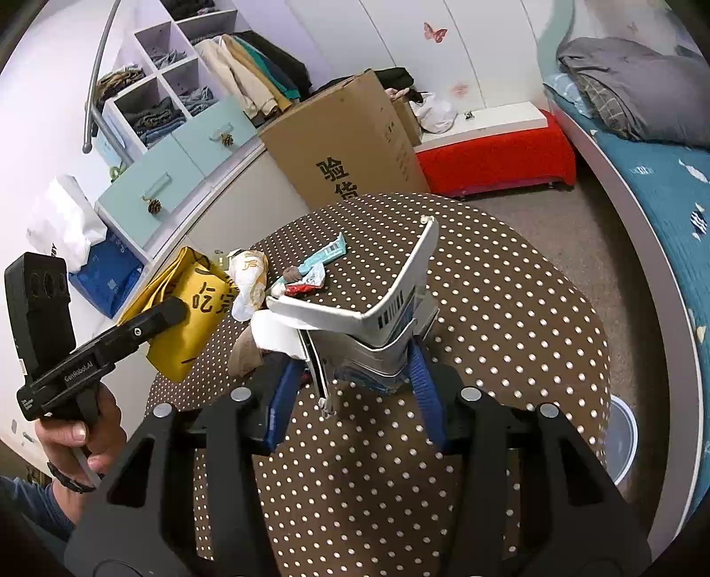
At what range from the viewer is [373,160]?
0.947 metres

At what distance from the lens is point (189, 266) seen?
17.5cm

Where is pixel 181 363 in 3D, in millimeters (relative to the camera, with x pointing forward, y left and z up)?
(165, 130, -67)

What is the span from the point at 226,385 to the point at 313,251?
200mm

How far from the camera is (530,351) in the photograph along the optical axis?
14.5 centimetres

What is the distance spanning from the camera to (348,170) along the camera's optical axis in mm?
1003

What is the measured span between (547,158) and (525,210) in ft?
0.946

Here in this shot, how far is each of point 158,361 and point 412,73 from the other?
5.217 ft

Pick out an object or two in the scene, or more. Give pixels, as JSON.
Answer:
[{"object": "clear tub", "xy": [621, 434]}]

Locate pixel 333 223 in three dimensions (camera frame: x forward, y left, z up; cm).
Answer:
(37.7, 3.3, 6.9)

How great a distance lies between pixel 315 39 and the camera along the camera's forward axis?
1.098 metres

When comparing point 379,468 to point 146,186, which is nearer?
point 379,468

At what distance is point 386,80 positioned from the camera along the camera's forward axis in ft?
3.540

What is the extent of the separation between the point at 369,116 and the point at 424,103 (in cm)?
51.6

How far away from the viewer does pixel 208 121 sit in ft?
2.849

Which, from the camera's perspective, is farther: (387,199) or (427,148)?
(427,148)

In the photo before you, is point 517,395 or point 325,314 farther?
point 517,395

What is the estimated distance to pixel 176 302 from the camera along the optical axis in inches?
6.28
